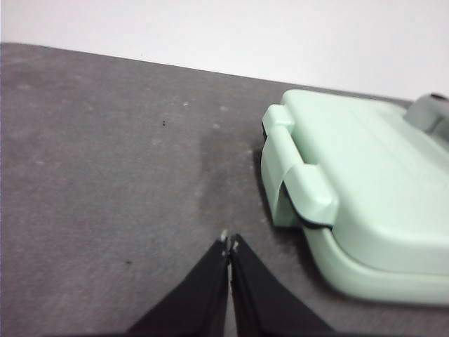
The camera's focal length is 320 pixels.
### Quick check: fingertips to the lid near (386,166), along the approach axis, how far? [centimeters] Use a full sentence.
In the gripper's forward direction, the gap from the tips to the lid near (386,166) measures 14.1 cm.

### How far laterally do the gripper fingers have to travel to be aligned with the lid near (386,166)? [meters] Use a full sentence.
The lateral move that lines the hand up with the lid near (386,166) is 0.127 m to the right.

